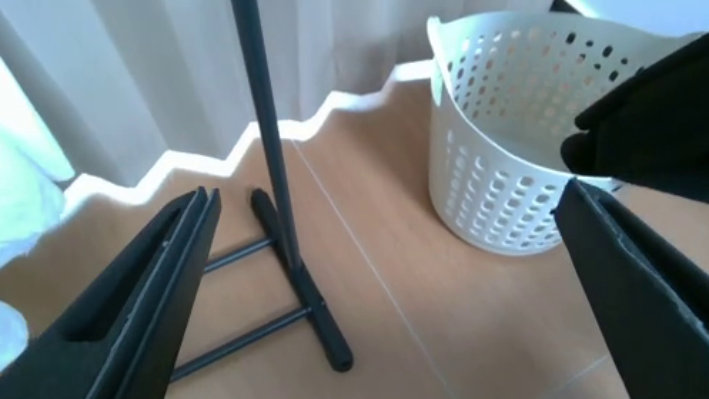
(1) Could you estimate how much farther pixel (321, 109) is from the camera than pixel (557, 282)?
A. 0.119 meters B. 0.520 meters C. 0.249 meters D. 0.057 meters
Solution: C
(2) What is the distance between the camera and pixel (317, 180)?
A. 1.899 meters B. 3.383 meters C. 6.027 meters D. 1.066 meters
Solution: D
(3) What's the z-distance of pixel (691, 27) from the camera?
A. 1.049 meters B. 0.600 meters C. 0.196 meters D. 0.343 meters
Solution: A
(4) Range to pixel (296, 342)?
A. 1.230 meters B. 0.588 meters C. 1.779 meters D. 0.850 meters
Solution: D
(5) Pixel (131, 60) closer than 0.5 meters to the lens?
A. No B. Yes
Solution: A
